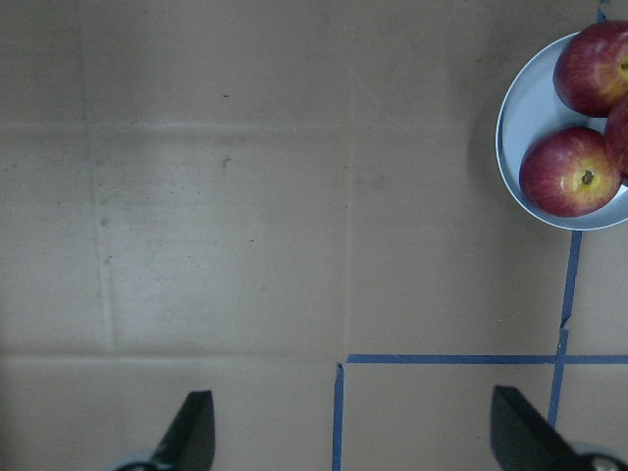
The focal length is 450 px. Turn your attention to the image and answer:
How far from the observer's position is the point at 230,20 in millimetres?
417

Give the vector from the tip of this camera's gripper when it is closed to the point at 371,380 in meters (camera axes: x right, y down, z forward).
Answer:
(0.045, 0.100, 0.330)

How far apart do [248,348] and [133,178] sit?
210 millimetres

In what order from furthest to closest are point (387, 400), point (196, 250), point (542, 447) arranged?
point (387, 400)
point (196, 250)
point (542, 447)

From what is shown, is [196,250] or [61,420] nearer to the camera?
[196,250]

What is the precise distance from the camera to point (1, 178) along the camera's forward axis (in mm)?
442

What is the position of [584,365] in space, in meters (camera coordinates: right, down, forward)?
(0.286, 0.144, 0.489)

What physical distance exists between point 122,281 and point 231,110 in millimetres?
206

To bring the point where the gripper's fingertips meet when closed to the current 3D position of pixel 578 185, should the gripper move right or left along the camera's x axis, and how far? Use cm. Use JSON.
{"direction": "right", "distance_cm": 20.7}

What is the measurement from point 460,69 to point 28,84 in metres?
0.407

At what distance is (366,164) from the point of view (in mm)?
444

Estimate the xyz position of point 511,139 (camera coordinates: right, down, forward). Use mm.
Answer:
(185, -89, 438)

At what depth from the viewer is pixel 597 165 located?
0.377 m

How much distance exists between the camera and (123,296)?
46.8cm

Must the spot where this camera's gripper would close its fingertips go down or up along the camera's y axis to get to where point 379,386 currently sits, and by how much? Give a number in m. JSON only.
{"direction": "down", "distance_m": 0.107}

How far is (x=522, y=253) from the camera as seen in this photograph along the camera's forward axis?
46.4 cm

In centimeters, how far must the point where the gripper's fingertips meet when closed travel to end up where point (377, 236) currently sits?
30.8

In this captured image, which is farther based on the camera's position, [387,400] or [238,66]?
[387,400]

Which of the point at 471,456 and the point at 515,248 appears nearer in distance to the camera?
the point at 515,248

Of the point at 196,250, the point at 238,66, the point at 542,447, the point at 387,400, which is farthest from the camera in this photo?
the point at 387,400

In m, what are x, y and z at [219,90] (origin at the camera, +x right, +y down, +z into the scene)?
(-0.095, -0.134, 0.429)

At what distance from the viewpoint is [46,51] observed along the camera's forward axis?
419 mm

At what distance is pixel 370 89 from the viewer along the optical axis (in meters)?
0.430

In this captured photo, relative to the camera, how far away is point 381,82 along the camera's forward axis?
42.9cm

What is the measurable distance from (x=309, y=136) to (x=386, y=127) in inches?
2.93

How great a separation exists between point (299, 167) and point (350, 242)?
9.2 centimetres

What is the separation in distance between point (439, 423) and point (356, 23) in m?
0.425
